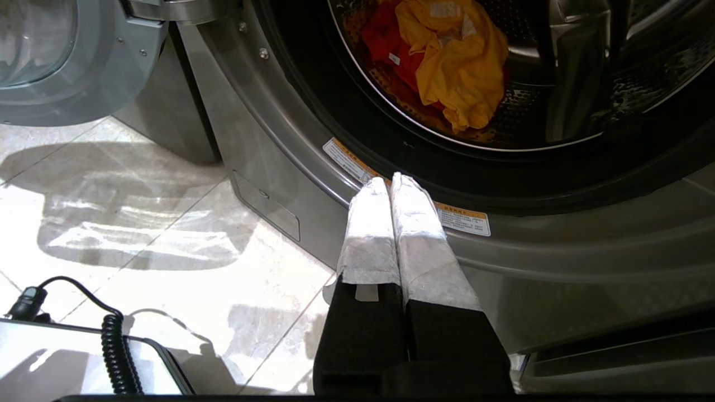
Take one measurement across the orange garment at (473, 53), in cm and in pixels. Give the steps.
True span ~ 16.4 cm
Edge pixels: (416, 72), (507, 43)
Span in pixels = sqrt((507 - 416)**2 + (72 - 43)**2) = 96 px
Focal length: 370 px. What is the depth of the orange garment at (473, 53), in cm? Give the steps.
Depth = focal length * true span / span in pixels = 370 * 16.4 / 96 = 63.2 cm
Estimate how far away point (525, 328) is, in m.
0.545
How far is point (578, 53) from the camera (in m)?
0.625
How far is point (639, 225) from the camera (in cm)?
33.0
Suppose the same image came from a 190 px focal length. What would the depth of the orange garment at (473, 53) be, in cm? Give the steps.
Depth = focal length * true span / span in pixels = 190 * 16.4 / 96 = 32.5 cm
